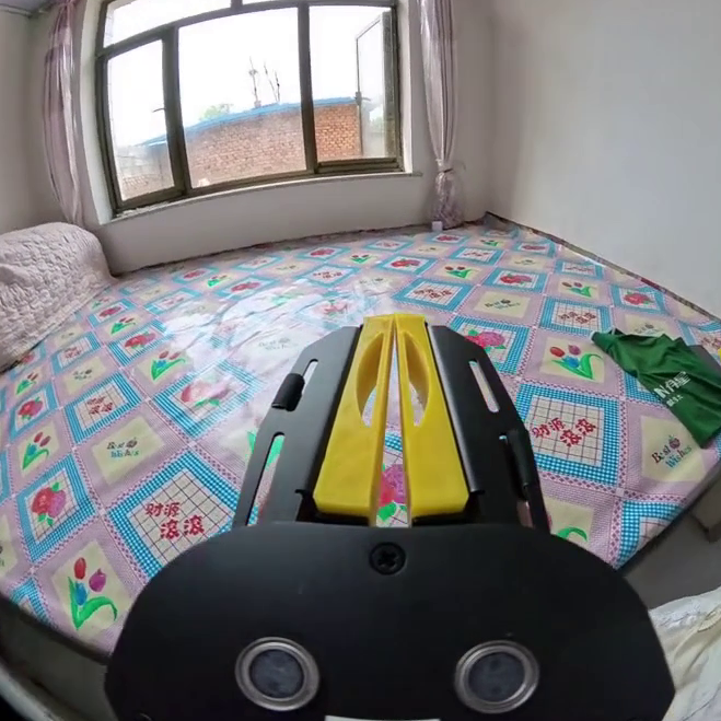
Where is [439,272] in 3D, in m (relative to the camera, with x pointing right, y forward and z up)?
(0.352, 1.306, 0.391)

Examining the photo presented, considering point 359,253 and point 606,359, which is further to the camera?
point 359,253

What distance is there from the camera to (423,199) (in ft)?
6.35

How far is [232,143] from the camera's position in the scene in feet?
5.55

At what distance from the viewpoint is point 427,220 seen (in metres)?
2.03

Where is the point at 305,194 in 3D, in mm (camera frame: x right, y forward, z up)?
(-381, 1802, 1067)

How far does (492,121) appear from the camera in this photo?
5.166ft

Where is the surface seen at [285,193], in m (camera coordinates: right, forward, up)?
(-0.515, 1.773, 1.062)

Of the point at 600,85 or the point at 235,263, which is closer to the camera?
the point at 600,85

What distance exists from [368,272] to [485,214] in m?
1.34

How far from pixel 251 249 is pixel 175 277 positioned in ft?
1.75

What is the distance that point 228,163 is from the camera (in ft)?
5.81

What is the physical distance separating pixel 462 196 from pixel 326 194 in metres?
0.96

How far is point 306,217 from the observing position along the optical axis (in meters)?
1.89

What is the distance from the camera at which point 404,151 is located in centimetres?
182.9

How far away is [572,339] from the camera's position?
79.3 cm

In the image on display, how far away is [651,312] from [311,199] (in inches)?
78.07

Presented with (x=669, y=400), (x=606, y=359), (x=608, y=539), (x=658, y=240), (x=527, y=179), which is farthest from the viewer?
(x=527, y=179)

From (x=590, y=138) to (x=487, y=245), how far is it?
0.83 m

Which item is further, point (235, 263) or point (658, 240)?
point (235, 263)

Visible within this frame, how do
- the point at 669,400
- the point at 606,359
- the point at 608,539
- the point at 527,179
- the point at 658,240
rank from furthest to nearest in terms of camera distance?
the point at 527,179, the point at 658,240, the point at 606,359, the point at 669,400, the point at 608,539

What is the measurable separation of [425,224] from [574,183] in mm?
1098

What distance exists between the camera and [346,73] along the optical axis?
1.51m
